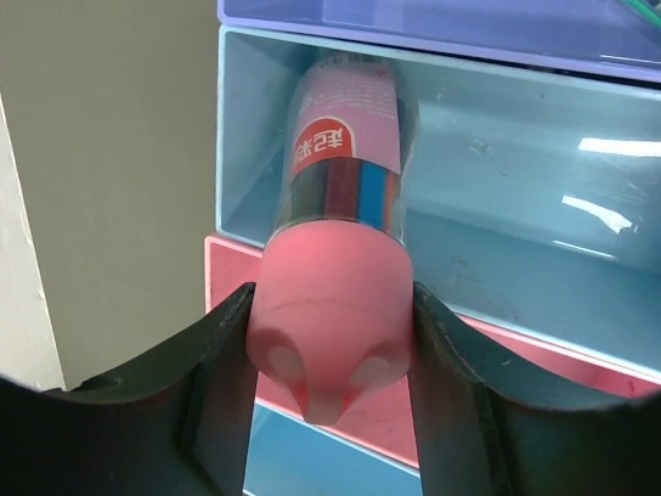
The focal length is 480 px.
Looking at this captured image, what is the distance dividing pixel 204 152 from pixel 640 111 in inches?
7.93

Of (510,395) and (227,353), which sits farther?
(227,353)

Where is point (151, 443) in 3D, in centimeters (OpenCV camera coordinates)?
(-2.3, 2.5, 6.1)

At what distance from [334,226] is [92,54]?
0.726 ft

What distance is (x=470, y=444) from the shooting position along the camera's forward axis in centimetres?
7.4

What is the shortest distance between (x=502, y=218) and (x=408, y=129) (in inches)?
2.20

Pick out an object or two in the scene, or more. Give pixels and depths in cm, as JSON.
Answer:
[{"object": "light blue bin", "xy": [518, 196], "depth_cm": 19.6}, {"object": "pink-capped bottle", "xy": [329, 293], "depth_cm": 11.1}]

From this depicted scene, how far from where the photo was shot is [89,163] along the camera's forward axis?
0.30m

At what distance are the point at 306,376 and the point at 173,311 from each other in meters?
0.24

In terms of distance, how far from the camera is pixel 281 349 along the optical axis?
110 mm

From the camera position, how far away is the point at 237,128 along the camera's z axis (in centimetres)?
16.7

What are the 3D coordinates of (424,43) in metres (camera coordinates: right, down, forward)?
(0.025, -0.053, 0.122)

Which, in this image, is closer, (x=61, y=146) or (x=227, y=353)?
(x=227, y=353)

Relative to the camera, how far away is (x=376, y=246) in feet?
0.40

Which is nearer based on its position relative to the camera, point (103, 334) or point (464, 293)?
point (464, 293)

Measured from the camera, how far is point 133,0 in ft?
0.78

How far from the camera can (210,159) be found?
0.846 feet

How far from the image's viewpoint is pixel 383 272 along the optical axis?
0.391 feet
